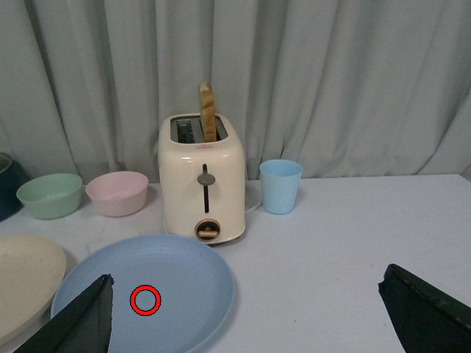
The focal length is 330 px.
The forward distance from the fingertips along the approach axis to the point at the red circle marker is 24 centimeters.
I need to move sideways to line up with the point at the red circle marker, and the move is 9 centimeters to the left.
